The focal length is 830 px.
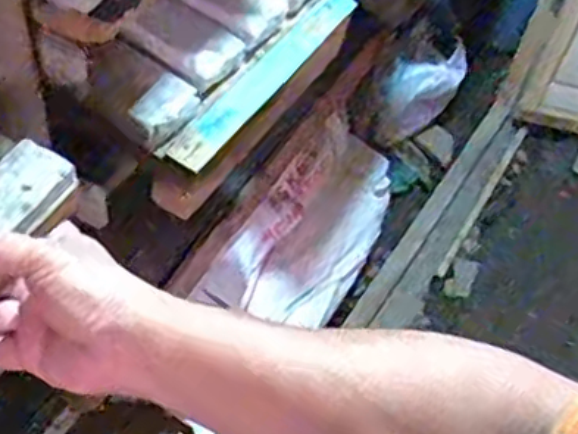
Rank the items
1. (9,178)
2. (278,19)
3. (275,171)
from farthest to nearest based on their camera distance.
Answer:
(275,171)
(278,19)
(9,178)

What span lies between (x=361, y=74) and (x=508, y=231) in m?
0.621

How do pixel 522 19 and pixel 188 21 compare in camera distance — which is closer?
pixel 188 21

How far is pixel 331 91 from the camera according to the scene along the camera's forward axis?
1.512 meters

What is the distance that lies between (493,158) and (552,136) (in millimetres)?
151

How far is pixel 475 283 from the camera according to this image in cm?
175.8

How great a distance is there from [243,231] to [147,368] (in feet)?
3.009

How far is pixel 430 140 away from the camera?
1798mm

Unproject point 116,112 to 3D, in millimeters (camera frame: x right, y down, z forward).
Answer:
(-150, -91, 723)

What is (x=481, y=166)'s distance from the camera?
188.6 centimetres

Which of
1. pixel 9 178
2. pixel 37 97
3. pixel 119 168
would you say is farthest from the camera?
pixel 119 168

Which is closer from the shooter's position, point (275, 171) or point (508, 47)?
point (275, 171)

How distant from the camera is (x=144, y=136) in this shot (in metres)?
0.740

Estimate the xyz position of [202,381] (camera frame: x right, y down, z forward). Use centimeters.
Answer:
(-4.6, 8.8, 44.1)

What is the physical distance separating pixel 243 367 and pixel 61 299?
10.3 cm

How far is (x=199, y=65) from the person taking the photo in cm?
77.7

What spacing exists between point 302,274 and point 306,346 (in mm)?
1083

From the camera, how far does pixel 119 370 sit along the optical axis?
44.7cm

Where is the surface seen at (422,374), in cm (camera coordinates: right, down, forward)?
(6.9, 8.1, 43.1)

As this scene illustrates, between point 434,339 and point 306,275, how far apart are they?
1094 mm

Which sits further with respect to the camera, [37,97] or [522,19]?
[522,19]

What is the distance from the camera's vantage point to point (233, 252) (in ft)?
4.382

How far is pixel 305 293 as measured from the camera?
151.4 centimetres
